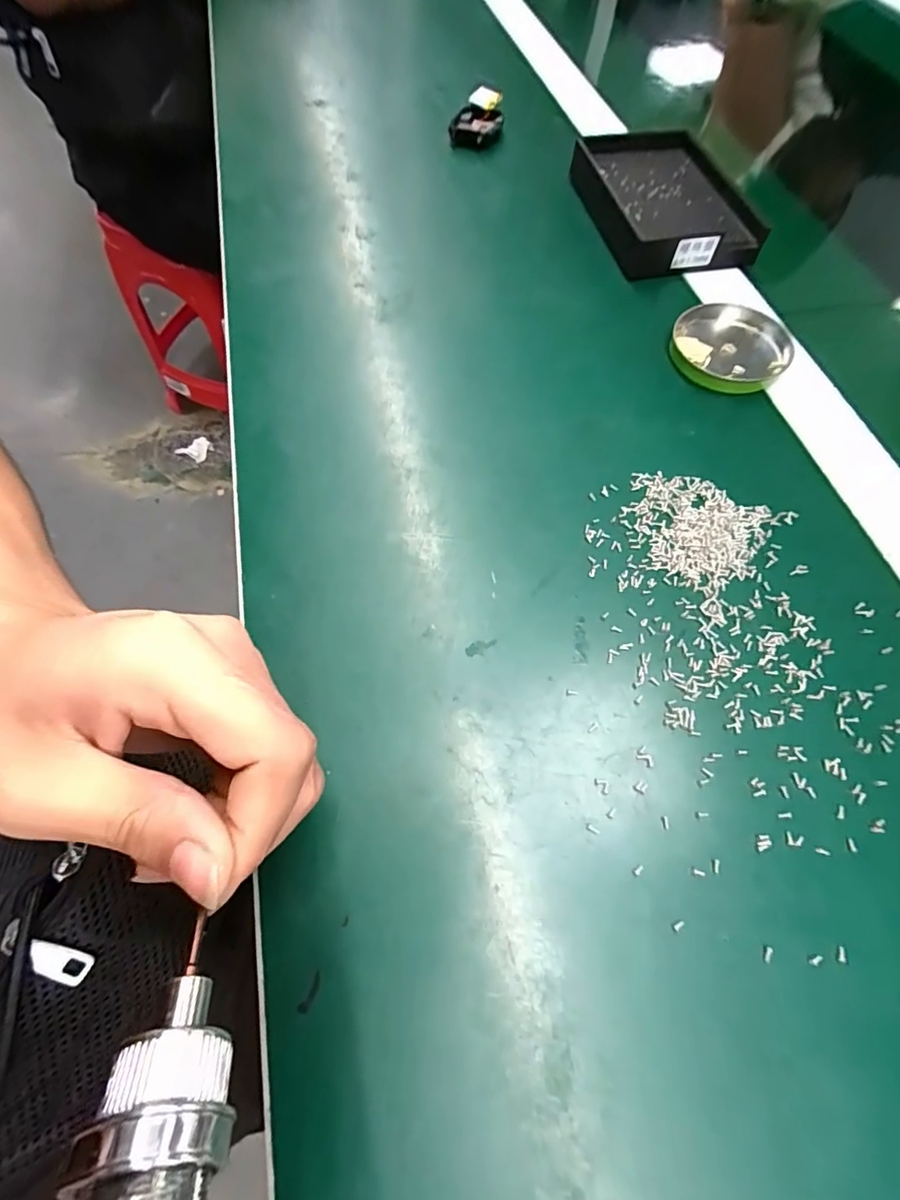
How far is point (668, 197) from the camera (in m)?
0.35
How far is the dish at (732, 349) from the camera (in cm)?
30.0
